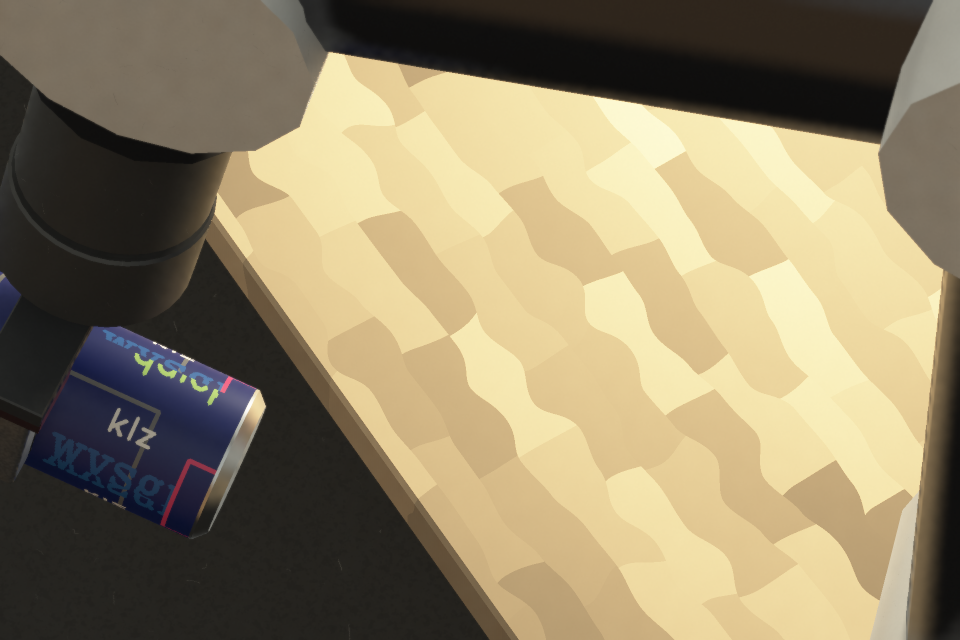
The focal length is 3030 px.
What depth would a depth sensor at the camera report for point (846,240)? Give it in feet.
4.1ft
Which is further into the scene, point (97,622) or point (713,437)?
Point (97,622)
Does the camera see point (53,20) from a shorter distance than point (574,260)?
Yep
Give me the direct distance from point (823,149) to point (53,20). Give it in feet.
1.8ft
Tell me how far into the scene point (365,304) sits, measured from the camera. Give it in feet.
4.0ft
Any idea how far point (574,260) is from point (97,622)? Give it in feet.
2.7ft
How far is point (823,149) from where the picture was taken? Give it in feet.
4.2ft
